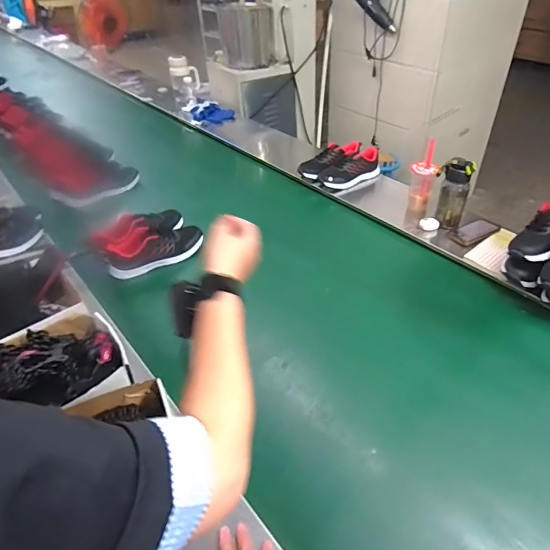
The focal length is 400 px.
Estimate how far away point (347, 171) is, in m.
1.339
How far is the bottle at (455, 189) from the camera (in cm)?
113.0
